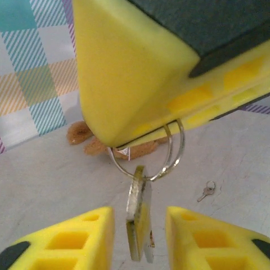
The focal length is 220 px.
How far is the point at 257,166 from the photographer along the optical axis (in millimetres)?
362

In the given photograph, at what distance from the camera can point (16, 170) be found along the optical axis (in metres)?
0.445

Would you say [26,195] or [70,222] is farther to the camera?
[26,195]

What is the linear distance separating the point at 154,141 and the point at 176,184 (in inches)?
4.79

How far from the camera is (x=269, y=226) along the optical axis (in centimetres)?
25.9

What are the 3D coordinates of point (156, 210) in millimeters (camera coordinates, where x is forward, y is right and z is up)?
(306, 29, -104)

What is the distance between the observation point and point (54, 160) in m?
0.463

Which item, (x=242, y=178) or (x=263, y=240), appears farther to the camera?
(x=242, y=178)

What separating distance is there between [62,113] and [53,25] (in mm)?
232

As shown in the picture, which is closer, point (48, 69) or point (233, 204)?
point (233, 204)

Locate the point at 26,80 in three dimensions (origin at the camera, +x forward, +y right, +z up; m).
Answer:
(0.551, -0.270, 0.135)

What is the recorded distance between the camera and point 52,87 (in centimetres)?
60.4

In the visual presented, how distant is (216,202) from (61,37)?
55.8 cm

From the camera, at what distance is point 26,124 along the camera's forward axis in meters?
0.571

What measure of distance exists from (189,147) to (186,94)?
41.0 cm

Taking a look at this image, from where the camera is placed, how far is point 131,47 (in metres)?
0.038

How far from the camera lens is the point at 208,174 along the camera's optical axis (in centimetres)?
35.9
